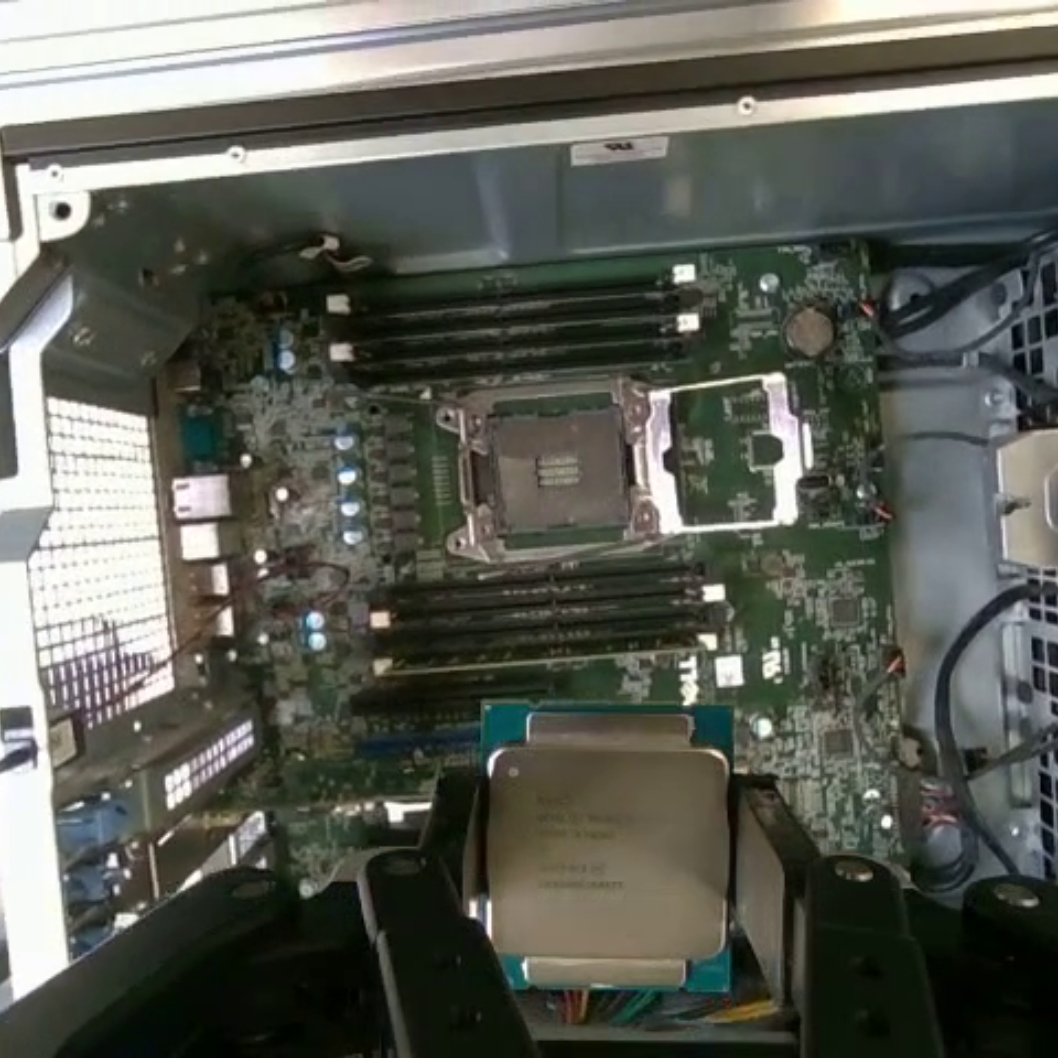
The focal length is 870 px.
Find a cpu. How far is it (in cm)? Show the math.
Pixel: (602, 851)
Edges: (598, 986), (602, 711)
Size in the image = √((602 - 598)² + (986 - 711)²) = 275 px
Actual size ≈ 4.9 cm
Depth = focal length · actual size / size in the image = 870 · 4.9 / 275 = 15.5 cm
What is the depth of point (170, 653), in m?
0.353
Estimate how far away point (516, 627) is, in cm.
38.5
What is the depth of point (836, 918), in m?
0.096
